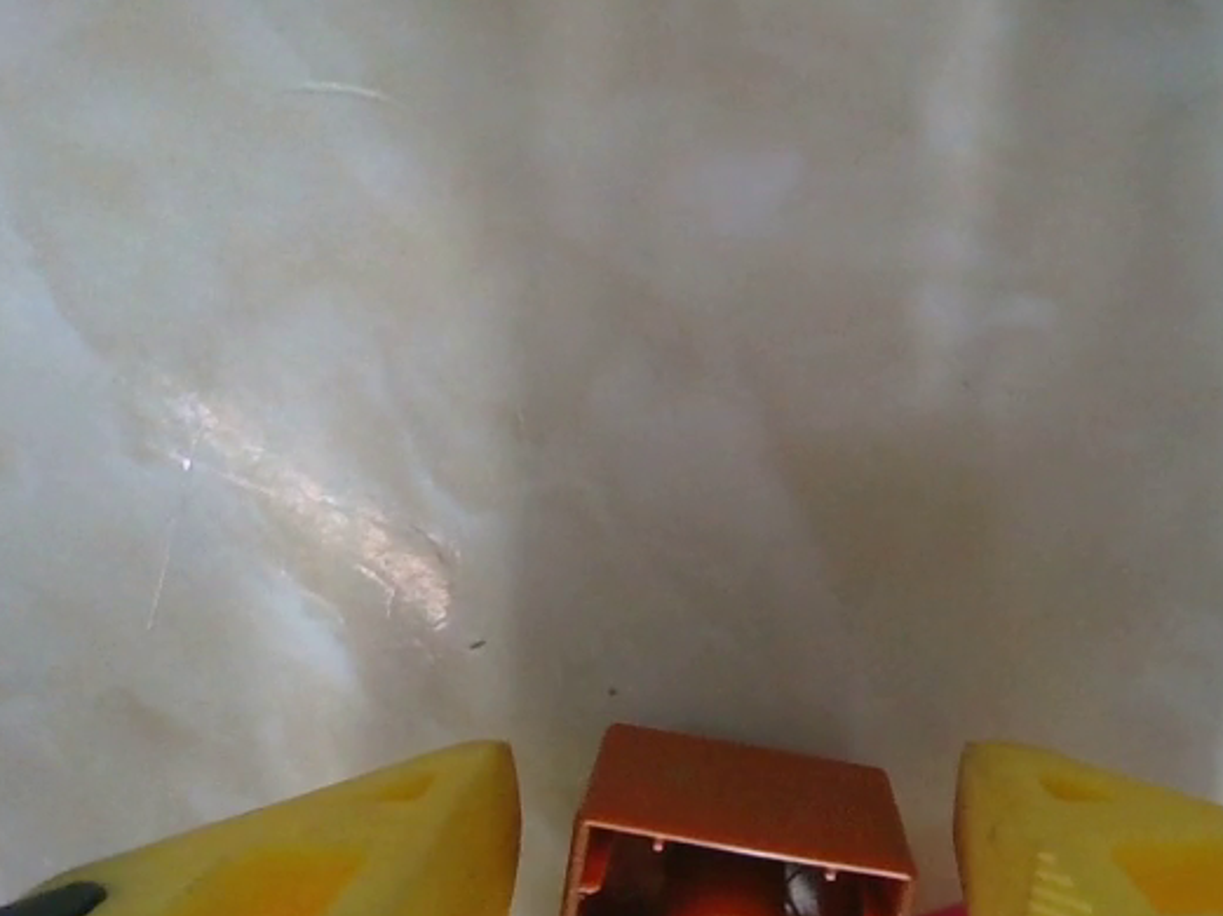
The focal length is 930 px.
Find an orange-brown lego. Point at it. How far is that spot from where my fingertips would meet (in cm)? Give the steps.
Where the fingertips would meet: pixel (739, 788), depth ≈ 9.3 cm
Orange-brown lego: pixel (749, 870), depth ≈ 9.1 cm
Forward = object depth - fingertip depth = 9.1 - 9.3 = -0.2 cm
Right of the fingertips ≈ 0.1 cm
Down from the fingertips ≈ 0.7 cm
Total distance = √(forward² + right² + down²) = √((-0.2)² + 0.1² + 0.7²) = 0.7 cm
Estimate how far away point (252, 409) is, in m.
0.103
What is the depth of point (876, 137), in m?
0.098
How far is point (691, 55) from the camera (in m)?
0.097
